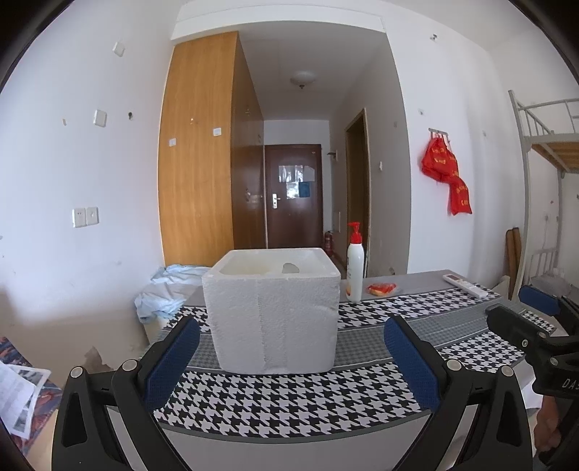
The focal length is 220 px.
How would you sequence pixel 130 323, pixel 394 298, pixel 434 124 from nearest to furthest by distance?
1. pixel 394 298
2. pixel 130 323
3. pixel 434 124

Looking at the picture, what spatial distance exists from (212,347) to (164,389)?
34.5 cm

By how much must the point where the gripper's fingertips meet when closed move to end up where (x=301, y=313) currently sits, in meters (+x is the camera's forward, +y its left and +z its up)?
(0.148, -0.013, -0.044)

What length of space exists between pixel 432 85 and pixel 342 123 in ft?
5.961

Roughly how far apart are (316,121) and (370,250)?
2810 millimetres

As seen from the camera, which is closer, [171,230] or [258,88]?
[171,230]

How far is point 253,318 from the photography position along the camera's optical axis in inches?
10.98

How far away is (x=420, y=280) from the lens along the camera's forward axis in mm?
649

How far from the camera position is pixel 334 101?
2.814 meters

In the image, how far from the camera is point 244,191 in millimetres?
1965

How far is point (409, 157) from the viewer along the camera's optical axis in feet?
4.417

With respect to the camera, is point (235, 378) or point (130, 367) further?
point (235, 378)

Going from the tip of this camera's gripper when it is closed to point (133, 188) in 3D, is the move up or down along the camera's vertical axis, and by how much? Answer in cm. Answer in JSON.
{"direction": "up", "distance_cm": 43.7}

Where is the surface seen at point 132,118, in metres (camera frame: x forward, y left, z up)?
(0.959, 1.017, 0.857)

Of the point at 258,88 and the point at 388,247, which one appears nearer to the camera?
the point at 388,247

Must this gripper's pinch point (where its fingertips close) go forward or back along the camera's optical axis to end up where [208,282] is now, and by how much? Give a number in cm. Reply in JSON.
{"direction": "forward", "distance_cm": 13.8}

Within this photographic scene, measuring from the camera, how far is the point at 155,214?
1.404 meters

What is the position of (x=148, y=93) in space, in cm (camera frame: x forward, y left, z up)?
(103.9, 102.6, 113.4)

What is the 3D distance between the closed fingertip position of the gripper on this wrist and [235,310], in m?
0.168

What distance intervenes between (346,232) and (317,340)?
2.973m

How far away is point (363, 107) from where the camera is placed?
78.45 inches

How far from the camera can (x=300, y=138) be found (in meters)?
3.717

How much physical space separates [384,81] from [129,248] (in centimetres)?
235.6

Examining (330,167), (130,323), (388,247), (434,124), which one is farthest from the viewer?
(330,167)

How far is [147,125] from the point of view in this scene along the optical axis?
44.90 inches

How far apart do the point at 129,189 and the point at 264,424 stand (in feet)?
4.667

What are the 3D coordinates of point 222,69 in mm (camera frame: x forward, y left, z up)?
(1226, 528, 1402)
